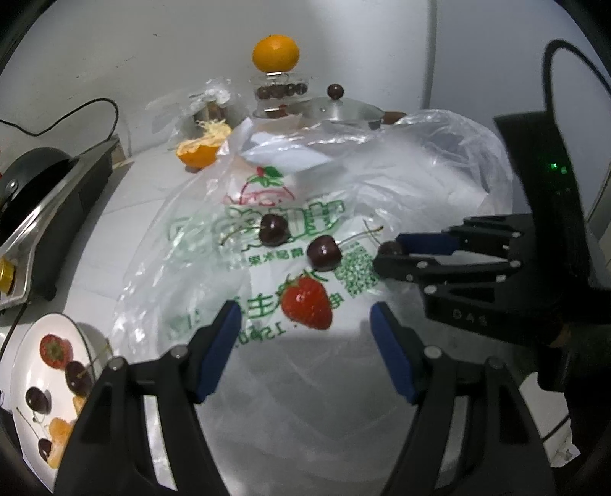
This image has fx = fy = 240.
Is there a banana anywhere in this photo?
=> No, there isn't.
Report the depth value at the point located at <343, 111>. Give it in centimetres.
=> 35
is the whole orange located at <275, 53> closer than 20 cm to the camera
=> No
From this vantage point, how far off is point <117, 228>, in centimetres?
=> 25
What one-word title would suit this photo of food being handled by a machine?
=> Fruit
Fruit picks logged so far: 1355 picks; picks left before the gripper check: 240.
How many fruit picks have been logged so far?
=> So far, 1355 picks have been logged.
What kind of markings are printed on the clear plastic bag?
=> It is printed with green lettering, a square code and a fruit logo in red and green.
